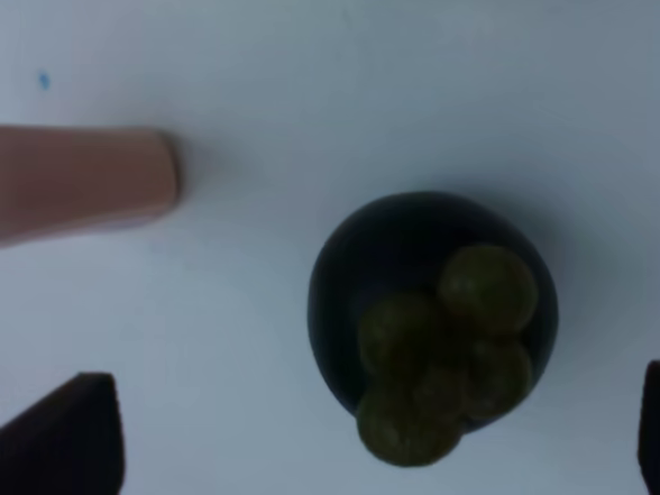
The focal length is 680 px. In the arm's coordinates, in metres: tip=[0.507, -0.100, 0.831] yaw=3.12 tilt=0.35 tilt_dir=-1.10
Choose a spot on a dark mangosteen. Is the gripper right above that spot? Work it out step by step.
Dark mangosteen: at (432, 315)
Going straight down, the gripper lands at: (389, 361)
Error right in the picture ≈ 0.009 m
Error up in the picture ≈ 0.009 m
Picture right, in the arm's axes = (cos(yaw), sin(yaw)) = (cos(3.12), sin(3.12)) = (-1.000, 0.022)
Picture up, in the arm's axes = (-sin(yaw), cos(yaw)) = (-0.022, -1.000)
Move = error right × picture right + error up × picture up = 0.009 × (-1.000, 0.022) + 0.009 × (-0.022, -1.000) = (-0.009, -0.009) m
New position = tip + move = (0.507, -0.100) + (-0.009, -0.009) = (0.498, -0.109) m
Distance to move = √((-0.009)² + (-0.009)²) = 0.013 m
Lined up (within 0.02 m)? 0.013 < 0.02, so yes
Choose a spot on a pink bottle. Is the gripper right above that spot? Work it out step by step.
Pink bottle: at (84, 181)
Going straight down, the gripper lands at: (389, 361)
Error right in the picture ≈ -0.076 m
Error up in the picture ≈ 0.036 m
Picture right, in the arm's axes = (cos(yaw), sin(yaw)) = (cos(3.12), sin(3.12)) = (-1.000, 0.022)
Picture up, in the arm's axes = (-sin(yaw), cos(yaw)) = (-0.022, -1.000)
Move = error right × picture right + error up × picture up = -0.076 × (-1.000, 0.022) + 0.036 × (-0.022, -1.000) = (0.075, -0.038) m
New position = tip + move = (0.507, -0.100) + (0.075, -0.038) = (0.582, -0.138) m
Distance to move = √(0.075² + (-0.038)²) = 0.084 m
Lined up (within 0.02 m)? 0.084 ≥ 0.02, so no
